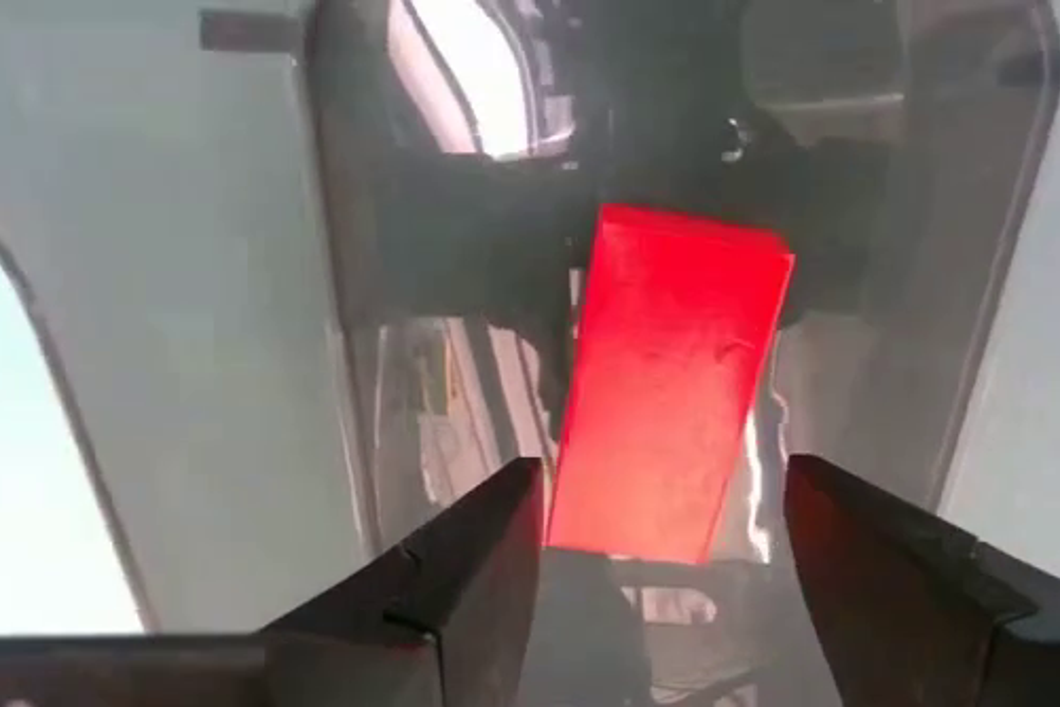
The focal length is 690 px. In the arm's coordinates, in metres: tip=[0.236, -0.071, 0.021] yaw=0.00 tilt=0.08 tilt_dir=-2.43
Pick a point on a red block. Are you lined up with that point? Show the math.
Red block: pixel (665, 388)
Where the gripper would land: (681, 464)
Gap right in the picture ≈ -0.003 m
Gap up in the picture ≈ 0.014 m
Picture right, in the arm's axes = (cos(yaw), sin(yaw)) = (cos(0.00), sin(0.00)) = (1.000, 0.000)
Picture up, in the arm's axes = (-sin(yaw), cos(yaw)) = (0.000, 1.000)
Move = gap right × picture right + gap up × picture up = -0.003 × (1.000, 0.000) + 0.014 × (0.000, 1.000) = (-0.003, 0.014) m
Target = tip + move = (0.236, -0.071) + (-0.003, 0.014) = (0.233, -0.057) m
Distance to move = √((-0.003)² + 0.014²) = 0.014 m
Lined up (within 0.02 m)? 0.014 < 0.02, so yes
